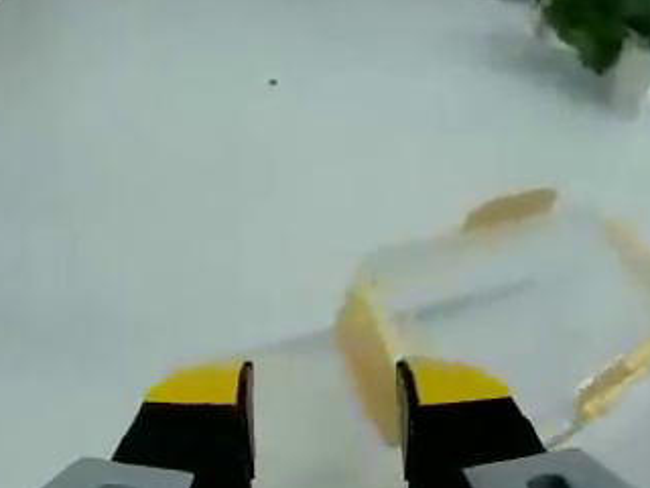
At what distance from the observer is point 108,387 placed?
189 mm

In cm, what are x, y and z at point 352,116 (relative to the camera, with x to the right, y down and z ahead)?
(2.7, -12.3, 40.8)

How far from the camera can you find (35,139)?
1.025 feet

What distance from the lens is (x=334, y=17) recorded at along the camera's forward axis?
65.5 centimetres

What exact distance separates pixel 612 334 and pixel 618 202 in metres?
0.186

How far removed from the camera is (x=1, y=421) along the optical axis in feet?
0.515

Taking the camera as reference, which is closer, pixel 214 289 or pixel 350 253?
pixel 214 289

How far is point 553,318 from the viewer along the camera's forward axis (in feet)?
0.845

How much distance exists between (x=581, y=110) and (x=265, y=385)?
0.571m

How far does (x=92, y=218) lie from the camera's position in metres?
0.265

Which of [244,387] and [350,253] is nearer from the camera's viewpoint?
[244,387]

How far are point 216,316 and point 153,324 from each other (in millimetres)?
35

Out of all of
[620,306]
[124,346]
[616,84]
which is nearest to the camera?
[124,346]

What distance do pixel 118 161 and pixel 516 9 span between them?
1216 mm

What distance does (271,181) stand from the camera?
12.63 inches

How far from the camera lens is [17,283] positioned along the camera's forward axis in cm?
21.6

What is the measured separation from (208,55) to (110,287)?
1.151 ft

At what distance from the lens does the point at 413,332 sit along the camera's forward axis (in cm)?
24.3

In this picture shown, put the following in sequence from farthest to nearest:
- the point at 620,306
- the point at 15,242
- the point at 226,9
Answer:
1. the point at 226,9
2. the point at 620,306
3. the point at 15,242

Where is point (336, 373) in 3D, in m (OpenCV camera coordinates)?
(0.006, 0.068, 0.219)

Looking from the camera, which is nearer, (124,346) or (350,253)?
(124,346)

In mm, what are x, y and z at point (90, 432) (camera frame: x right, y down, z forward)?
(-109, 95, 170)

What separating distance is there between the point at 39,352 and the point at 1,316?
0.039 m
